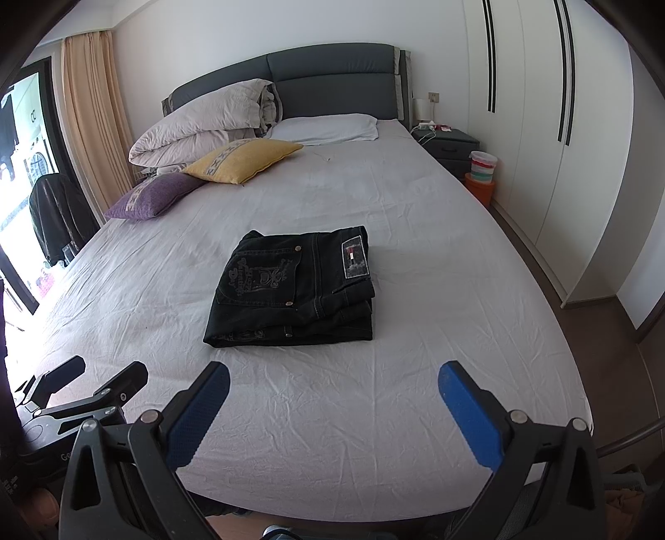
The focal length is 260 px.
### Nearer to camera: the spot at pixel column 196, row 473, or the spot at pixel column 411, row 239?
the spot at pixel column 196, row 473

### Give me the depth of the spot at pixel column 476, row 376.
28.3cm

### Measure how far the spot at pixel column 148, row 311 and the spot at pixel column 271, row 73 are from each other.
176.4cm

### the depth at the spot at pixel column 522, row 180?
110.7cm

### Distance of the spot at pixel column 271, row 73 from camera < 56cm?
no

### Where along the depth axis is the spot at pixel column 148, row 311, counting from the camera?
42.1cm

